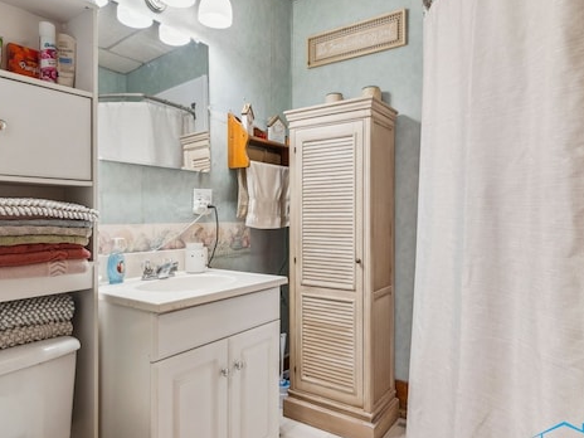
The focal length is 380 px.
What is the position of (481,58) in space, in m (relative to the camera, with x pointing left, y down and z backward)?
(-0.56, -0.48, -1.17)

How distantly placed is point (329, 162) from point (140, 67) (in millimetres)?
1074

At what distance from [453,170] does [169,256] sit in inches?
51.3

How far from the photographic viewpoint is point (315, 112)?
216 centimetres

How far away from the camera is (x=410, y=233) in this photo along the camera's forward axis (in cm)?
233

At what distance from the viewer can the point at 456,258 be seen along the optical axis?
4.40 feet

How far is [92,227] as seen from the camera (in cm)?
120

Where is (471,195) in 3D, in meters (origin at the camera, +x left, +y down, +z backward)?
(-0.54, -0.07, -1.18)

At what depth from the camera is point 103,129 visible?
5.10 feet

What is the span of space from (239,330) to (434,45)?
4.44ft

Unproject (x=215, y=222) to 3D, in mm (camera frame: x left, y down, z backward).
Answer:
(442, 17, -2170)

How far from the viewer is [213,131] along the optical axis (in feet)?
7.11

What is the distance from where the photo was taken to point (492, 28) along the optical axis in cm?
114

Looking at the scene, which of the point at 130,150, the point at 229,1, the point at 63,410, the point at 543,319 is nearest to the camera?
the point at 543,319

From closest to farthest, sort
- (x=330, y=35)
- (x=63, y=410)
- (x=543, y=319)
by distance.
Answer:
1. (x=543, y=319)
2. (x=63, y=410)
3. (x=330, y=35)

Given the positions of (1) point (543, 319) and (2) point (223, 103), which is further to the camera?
(2) point (223, 103)

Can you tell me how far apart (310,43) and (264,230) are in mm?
1360

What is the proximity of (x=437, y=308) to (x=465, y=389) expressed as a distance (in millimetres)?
292

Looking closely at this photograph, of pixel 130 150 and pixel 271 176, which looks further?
pixel 271 176

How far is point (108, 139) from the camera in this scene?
5.16 ft

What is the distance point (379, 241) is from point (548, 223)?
3.91 ft

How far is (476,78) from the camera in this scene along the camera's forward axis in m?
1.17

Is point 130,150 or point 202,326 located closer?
point 202,326
